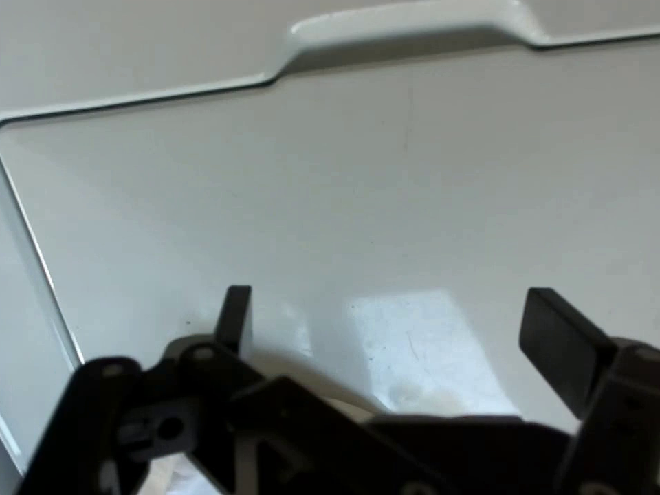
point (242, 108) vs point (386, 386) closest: point (242, 108)
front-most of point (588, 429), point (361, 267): point (588, 429)
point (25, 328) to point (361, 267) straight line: 26.1 centimeters
